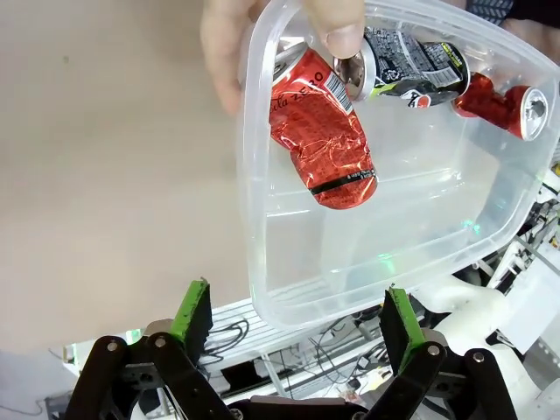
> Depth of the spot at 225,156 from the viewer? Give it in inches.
15.1 in
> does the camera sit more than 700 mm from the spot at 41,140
no
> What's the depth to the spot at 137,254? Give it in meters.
0.407 m
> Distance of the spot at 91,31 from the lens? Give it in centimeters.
23.9 cm
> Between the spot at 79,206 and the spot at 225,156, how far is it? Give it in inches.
7.7 in
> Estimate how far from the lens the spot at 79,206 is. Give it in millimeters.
334 mm
